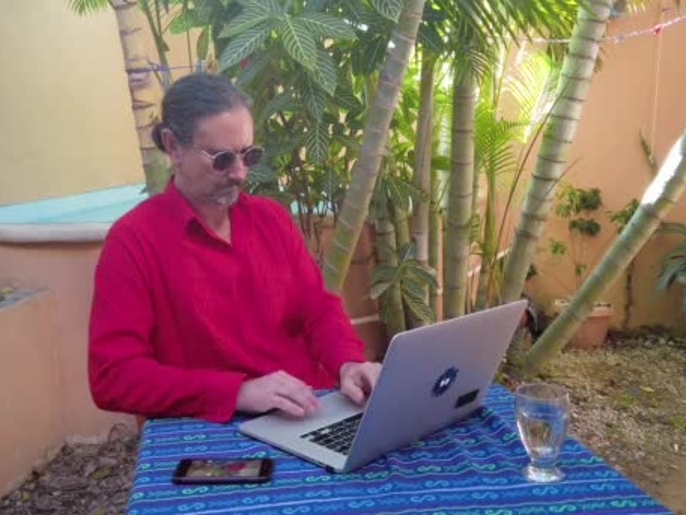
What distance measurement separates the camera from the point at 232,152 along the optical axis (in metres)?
1.53

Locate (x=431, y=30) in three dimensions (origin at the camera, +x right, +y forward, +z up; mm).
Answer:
(272, 2298, 701)

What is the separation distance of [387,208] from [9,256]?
1472mm

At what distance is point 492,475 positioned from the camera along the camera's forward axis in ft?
3.52

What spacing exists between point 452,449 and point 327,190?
149 centimetres

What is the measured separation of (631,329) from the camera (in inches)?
178

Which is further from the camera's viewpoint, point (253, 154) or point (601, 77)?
point (601, 77)

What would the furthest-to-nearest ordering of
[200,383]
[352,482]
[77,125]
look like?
[77,125]
[200,383]
[352,482]

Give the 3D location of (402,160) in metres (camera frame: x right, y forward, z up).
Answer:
(0.24, 2.98, 0.39)

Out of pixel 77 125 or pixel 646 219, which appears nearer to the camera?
pixel 646 219

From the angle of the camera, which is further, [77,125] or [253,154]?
[77,125]

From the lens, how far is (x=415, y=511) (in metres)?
0.98

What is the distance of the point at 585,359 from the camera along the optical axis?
412cm

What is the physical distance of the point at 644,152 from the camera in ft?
14.1

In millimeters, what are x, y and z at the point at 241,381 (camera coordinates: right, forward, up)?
(-182, 1336, -223)

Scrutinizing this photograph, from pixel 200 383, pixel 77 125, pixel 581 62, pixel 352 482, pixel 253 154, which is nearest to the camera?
pixel 352 482

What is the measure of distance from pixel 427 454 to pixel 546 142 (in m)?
1.99

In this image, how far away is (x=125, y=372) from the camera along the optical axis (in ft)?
4.54

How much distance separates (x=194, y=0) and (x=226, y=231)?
98cm

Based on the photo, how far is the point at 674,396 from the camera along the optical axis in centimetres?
355

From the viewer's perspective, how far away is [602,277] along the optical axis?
3.00 metres

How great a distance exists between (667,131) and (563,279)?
103cm

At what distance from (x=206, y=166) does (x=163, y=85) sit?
1221 mm
